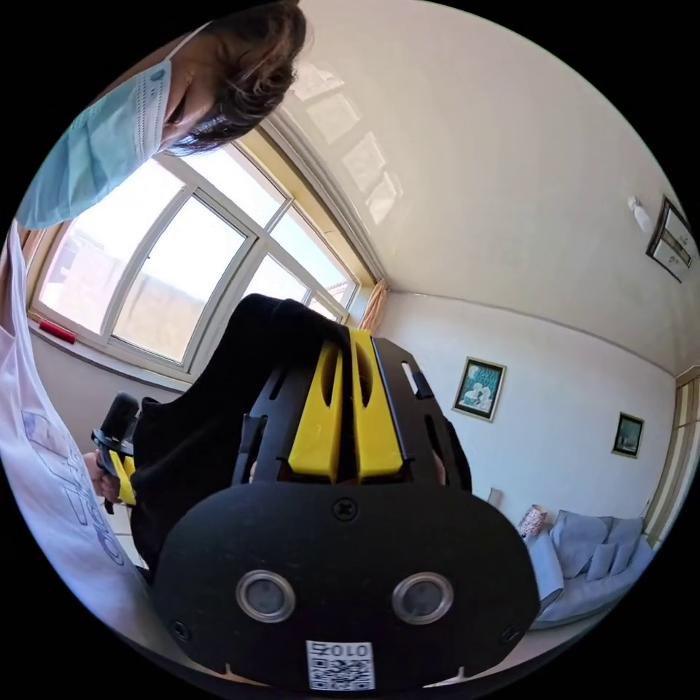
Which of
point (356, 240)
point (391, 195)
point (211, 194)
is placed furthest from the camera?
point (356, 240)

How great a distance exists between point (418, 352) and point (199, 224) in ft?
8.359

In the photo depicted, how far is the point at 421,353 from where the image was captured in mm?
2447

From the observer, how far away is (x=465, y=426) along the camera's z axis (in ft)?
6.412

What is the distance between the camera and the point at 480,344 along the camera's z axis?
2205 millimetres

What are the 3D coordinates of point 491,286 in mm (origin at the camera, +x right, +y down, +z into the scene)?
(1665, -818, 1961)

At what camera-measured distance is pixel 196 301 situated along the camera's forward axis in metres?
1.173

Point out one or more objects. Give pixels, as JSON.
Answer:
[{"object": "window", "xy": [168, 277]}]

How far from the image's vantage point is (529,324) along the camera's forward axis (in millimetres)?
2016

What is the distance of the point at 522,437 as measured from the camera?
64.39 inches

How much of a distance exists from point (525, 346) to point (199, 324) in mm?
3325

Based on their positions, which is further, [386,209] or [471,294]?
[471,294]

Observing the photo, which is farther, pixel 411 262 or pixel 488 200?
pixel 411 262

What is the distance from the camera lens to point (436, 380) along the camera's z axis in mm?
2266

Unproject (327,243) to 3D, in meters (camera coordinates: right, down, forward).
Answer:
(-0.247, -1.294, 2.142)

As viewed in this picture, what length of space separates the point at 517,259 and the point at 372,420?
2311mm

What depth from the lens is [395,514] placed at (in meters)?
0.043

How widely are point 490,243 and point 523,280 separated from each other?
604 mm
